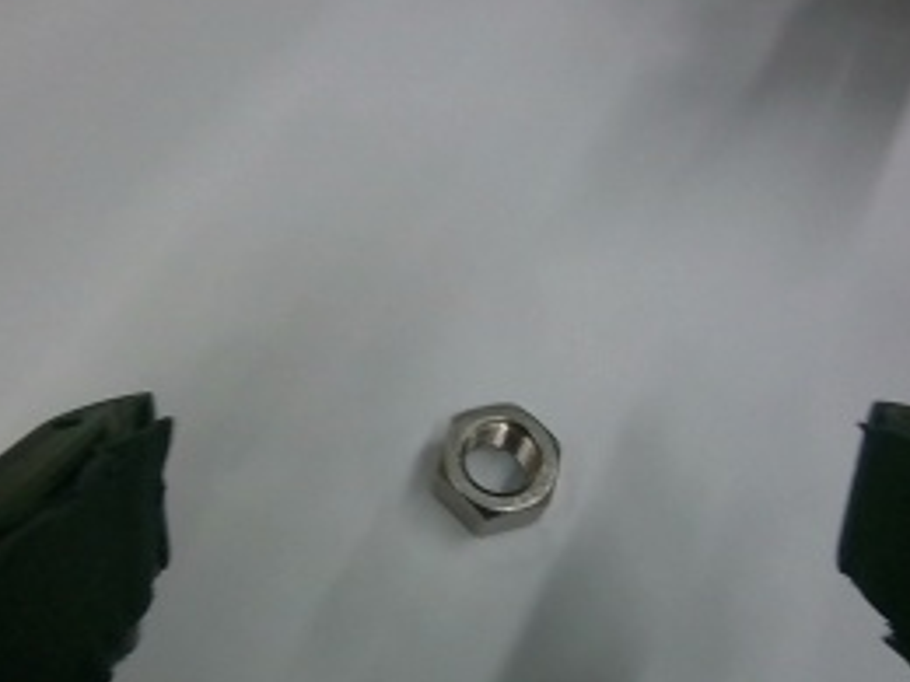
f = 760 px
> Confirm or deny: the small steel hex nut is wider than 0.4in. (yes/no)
Yes.
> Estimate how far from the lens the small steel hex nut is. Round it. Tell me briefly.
6in or so.
